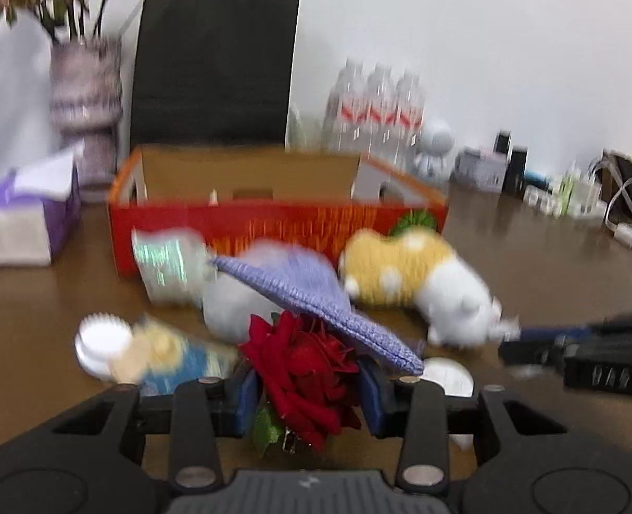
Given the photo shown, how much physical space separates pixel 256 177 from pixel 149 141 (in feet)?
0.63

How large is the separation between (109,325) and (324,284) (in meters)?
0.15

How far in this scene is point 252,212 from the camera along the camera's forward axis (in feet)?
1.04

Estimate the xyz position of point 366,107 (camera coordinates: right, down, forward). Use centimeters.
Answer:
(9.6, -28.4, 69.5)

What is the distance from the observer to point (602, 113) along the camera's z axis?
3.018ft

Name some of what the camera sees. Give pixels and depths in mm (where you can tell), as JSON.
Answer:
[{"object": "purple cloth pouch", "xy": [313, 303]}, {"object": "white lid", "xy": [102, 340], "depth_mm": 208}, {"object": "blue patterned pack", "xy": [173, 361], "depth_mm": 208}, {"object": "tissue pack", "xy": [22, 220], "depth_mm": 290}]

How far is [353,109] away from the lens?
0.69 meters

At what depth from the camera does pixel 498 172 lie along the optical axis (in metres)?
0.82

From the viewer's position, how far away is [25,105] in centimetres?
54.2

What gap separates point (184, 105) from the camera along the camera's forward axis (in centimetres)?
55.1

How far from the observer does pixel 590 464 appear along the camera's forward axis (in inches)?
2.01

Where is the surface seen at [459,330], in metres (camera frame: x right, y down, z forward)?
(0.106, 0.054, 0.270)

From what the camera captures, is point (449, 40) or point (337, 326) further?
point (449, 40)

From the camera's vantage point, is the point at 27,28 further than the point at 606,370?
Yes

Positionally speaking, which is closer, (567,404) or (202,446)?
(202,446)

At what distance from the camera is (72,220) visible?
0.39m

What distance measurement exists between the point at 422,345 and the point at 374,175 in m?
0.32

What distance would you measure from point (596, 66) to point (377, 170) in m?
0.94
